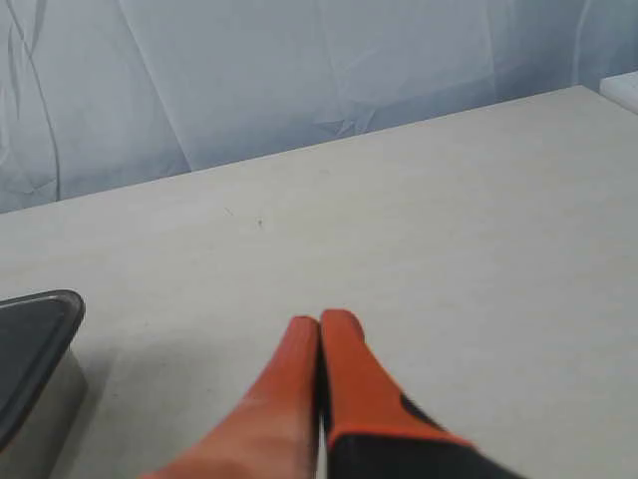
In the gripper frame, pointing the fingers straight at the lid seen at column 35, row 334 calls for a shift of 18.2 cm to the left and 10.9 cm down.
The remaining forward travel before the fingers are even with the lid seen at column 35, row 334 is 17.6 cm.
